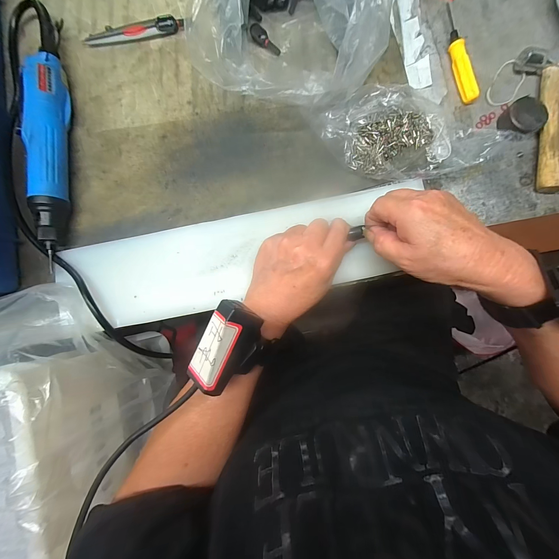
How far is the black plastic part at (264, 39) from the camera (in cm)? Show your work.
Edge pixels: (253, 22), (277, 56)
True size parallel to the image plane ≈ 4.8 cm
Size in pixels = √((277 - 253)² + (56 - 22)²) = 42 px
Focal length ≈ 270 px
Distance = focal length × true size / size in pixels = 270 × 4.8 / 42 = 30.9 cm
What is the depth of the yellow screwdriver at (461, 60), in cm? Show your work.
Edge pixels: (447, 8), (475, 100)
True size parallel to the image plane ≈ 11.0 cm
Size in pixels = √((475 - 447)² + (100 - 8)²) = 96 px
Distance = focal length × true size / size in pixels = 270 × 11.0 / 96 = 30.9 cm
